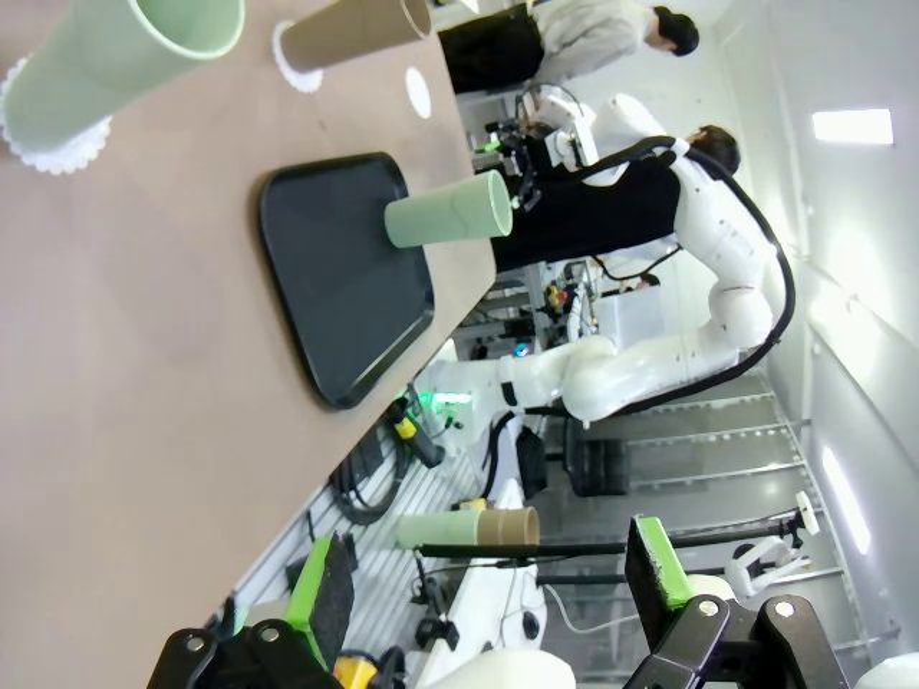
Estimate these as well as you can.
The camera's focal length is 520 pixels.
Camera-wise, the brown cup at <503, 527> or the black tray at <355, 293>, which is closer?
(a) the brown cup
(b) the black tray
(b)

How wide do my fingers need to spread to hold the pale green cup at <470, 208>?
(a) 7.2 cm
(b) 1.1 cm
(c) 3.8 cm
(d) 2.0 cm
(a)

Let me know the depth of the pale green cup at <470, 208>.
(a) 64.4 cm
(b) 34.1 cm
(c) 121.7 cm
(d) 229.9 cm
(a)

Give an estimate of the overall length of the pale green cup at <470, 208>.
(a) 17.1 cm
(b) 24.9 cm
(a)

